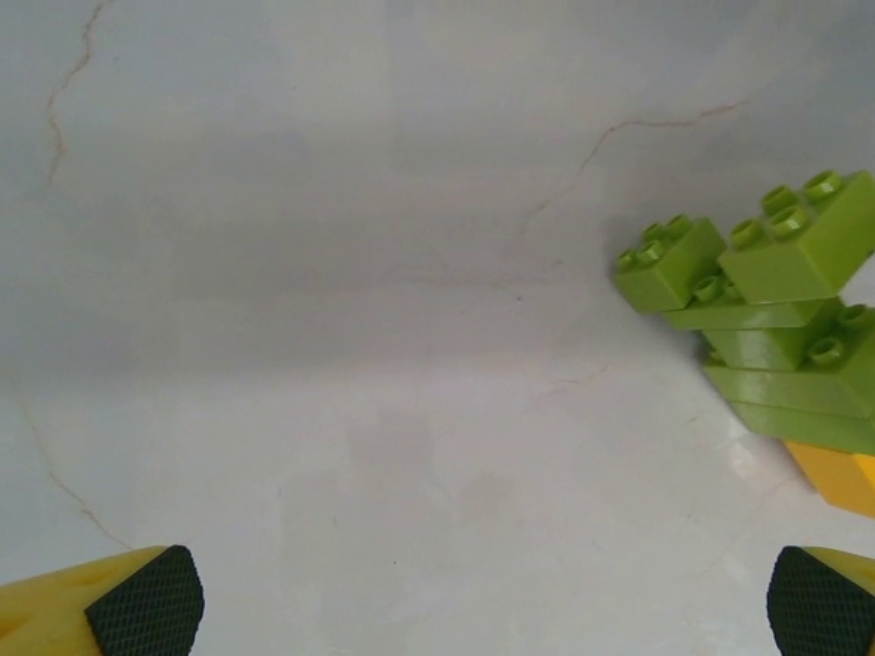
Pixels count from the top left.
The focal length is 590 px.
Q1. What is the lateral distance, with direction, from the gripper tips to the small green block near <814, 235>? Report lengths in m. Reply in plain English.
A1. The lateral move that lines the hand up with the small green block near <814, 235> is 0.087 meters to the right.

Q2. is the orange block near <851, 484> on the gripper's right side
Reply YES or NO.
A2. YES

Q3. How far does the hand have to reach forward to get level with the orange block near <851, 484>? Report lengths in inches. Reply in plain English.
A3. Measured along the approach axis, the fingertips are short of the orange block near <851, 484> by 4.1 inches.

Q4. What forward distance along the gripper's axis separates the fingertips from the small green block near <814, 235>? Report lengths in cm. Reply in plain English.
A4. Moving straight along its axis, the tool tip reaches the level of the small green block near <814, 235> after 8.4 centimeters.

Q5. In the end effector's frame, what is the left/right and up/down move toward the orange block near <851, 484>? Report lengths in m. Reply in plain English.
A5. In the end effector's frame, pointing the fingers straight at the orange block near <851, 484> calls for a shift of 0.136 meters to the right and 0.063 meters down.

